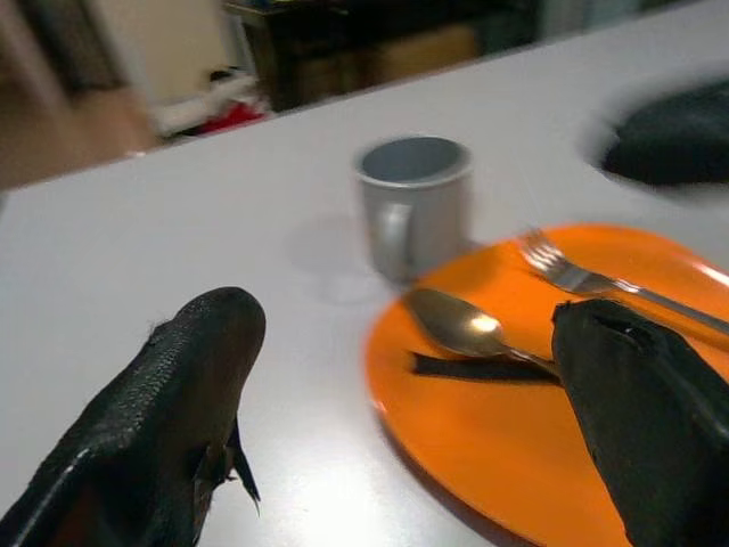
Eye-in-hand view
Operator: How much distance separates the camera from the point at x=299, y=243?
Robot: I'd estimate 15.3 inches.
Operator: Which of these two is further from the camera: the point at x=436, y=168, the point at x=441, y=202?
Robot: The point at x=436, y=168 is further away.
Operator: Out of the point at x=393, y=513 and the point at x=433, y=320, which is closer in?
Robot: The point at x=393, y=513.
Operator: Please identify which of the point at x=686, y=160 and the point at x=545, y=227 is nearest the camera.
Robot: Looks like the point at x=686, y=160.
